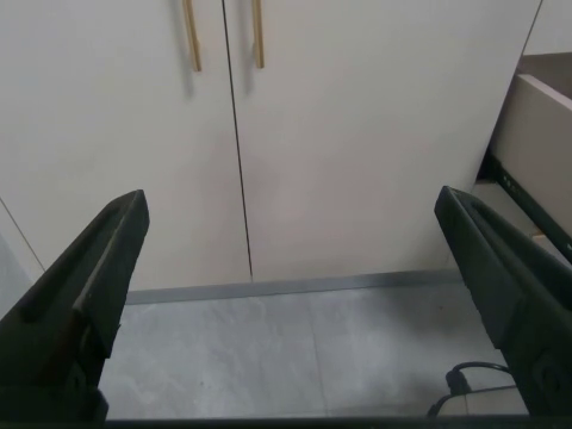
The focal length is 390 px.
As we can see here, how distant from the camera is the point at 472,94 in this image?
57.7cm

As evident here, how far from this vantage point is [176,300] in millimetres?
875

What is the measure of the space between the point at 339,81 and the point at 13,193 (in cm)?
57.3

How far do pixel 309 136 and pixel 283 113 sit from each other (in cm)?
5.7

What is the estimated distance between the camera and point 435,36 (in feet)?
1.689

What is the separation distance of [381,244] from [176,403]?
1.628 ft

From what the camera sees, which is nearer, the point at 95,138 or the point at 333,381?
the point at 95,138

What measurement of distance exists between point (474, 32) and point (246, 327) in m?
0.666

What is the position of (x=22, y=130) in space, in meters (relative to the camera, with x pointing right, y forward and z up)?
(-0.405, 0.572, 0.129)

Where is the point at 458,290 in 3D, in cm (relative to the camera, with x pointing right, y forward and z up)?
(39.8, 91.7, -17.6)

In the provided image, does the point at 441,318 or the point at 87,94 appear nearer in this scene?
the point at 87,94

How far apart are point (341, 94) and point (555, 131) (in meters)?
0.305

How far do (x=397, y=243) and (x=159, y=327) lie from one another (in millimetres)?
534

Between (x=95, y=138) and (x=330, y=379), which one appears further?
(x=330, y=379)

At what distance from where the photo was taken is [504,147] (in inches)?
26.80

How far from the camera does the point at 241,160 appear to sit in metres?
0.634

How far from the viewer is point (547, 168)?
1.922 ft

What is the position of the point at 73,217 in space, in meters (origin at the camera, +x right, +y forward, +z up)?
(-0.390, 0.689, -0.006)

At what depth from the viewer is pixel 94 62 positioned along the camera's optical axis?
0.516 meters

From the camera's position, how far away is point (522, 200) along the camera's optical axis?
647 millimetres

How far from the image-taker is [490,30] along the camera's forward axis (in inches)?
20.27
